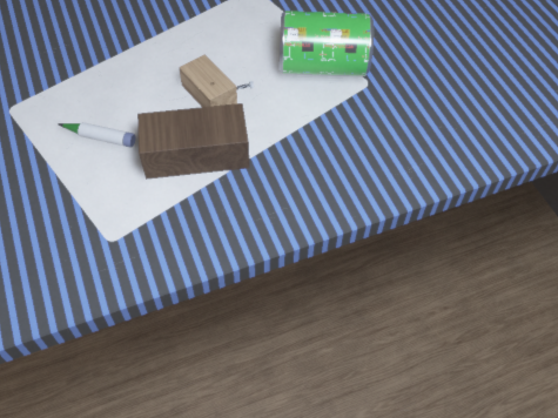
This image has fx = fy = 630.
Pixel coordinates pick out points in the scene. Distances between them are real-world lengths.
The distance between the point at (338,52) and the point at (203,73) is 16.1 cm.
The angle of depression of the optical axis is 56 deg.
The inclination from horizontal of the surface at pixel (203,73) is 0 deg.
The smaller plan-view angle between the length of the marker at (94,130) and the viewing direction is 77 deg.
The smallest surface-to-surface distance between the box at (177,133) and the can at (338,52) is 8.6 cm.
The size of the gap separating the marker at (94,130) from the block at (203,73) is 8.9 cm.
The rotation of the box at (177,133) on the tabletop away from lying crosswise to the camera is 8 deg.
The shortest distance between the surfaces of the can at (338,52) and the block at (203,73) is 6.2 cm.
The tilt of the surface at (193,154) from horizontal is 90 deg.
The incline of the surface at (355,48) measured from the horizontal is 55 deg.
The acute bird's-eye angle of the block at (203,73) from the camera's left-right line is 52 deg.
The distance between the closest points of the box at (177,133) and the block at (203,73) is 2.4 cm.
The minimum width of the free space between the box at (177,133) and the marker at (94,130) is 0.9 cm.
